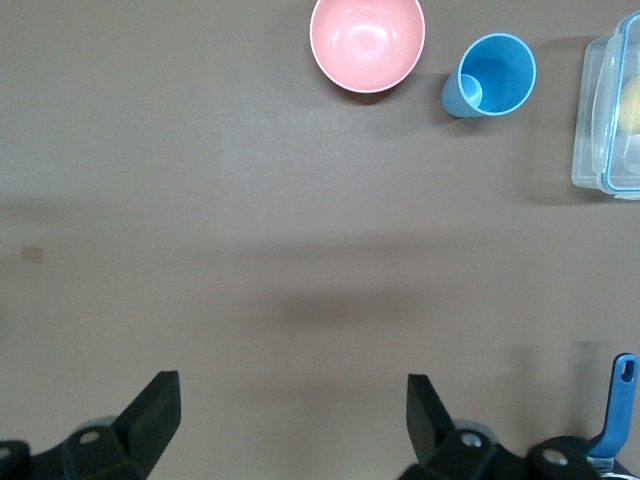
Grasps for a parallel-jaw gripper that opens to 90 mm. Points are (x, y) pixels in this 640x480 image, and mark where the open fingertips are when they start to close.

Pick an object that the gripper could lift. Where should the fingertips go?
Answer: [[455, 59], [469, 129]]

